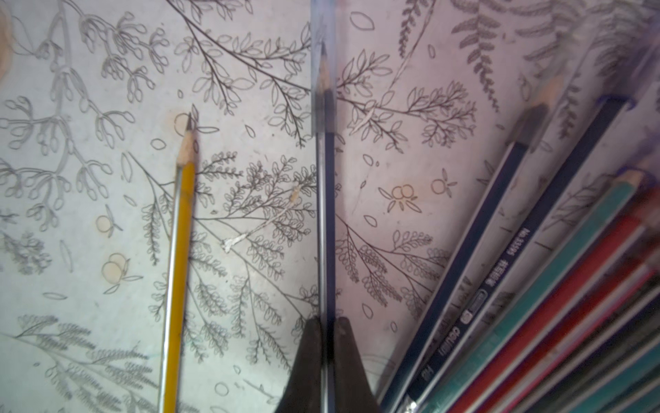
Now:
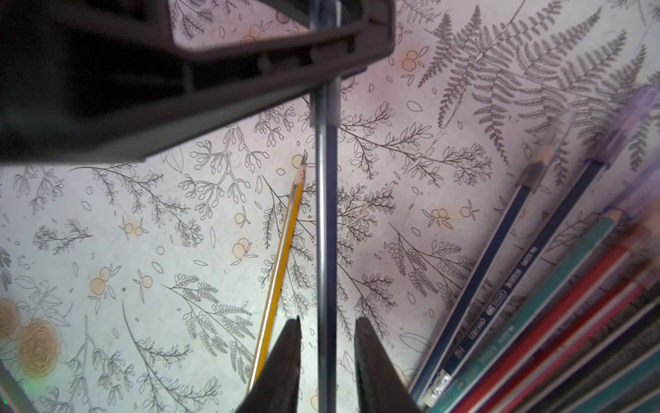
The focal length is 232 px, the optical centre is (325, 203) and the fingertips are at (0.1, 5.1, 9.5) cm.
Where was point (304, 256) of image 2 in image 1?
[212, 271]
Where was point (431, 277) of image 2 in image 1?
[392, 281]
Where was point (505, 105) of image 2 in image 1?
[498, 15]
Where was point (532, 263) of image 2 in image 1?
[523, 251]
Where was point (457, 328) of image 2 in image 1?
[427, 341]
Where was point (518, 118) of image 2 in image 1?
[515, 37]
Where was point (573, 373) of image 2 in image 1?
[563, 379]
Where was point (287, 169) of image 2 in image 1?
[168, 138]
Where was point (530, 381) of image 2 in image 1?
[514, 396]
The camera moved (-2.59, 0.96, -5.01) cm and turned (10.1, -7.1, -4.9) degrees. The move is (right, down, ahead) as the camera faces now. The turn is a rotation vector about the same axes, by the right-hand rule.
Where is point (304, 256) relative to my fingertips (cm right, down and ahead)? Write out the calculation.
Same point in image 1: (212, 271)
Lens distortion: small
With the camera's turn undone = (212, 271) rotated by (-10.1, 7.1, 4.9) degrees = (233, 304)
Disparity in x = 233 - 304 = -71 px
Pixels from centre = 233 - 325 = -92 px
Depth = (focal length * move right - pixels from centre * move ahead) / disparity = (232 * (-2.59) - (-92) * (-5.01)) / (-71) = (-600.88 - 460.92) / (-71) = -1061.8 / (-71) = 15.0 cm
Right of the camera ~ -1.4 cm
Down from the camera ~ 3.2 cm
From the fingertips = (right, down, depth) - fingertips = (-1.4, 3.2, 15.0) - (0.1, 5.1, 9.5) = (-1.5, -1.9, 5.5) cm
Would closing now pinch that exact spot? no
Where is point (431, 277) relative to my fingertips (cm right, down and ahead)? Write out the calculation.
Same point in image 1: (392, 281)
Lens distortion: small
With the camera's turn undone = (392, 281) rotated by (-10.1, 7.1, 4.9) degrees = (422, 343)
Disparity in y = 343 - 277 = 66 px
Pixels from centre = 343 - 203 = 140 px
Depth = (focal length * move down - pixels from centre * move ahead) / disparity = (232 * 0.96 - 140 * (-5.01)) / 66 = (222.72 - (-701.4)) / 66 = 924.12 / 66 = 14.0 cm
Right of the camera ~ 6.4 cm
Down from the camera ~ 4.2 cm
From the fingertips = (right, down, depth) - fingertips = (6.4, 4.2, 14.0) - (0.1, 5.1, 9.5) = (6.3, -0.9, 4.5) cm
Would closing now pinch that exact spot? no
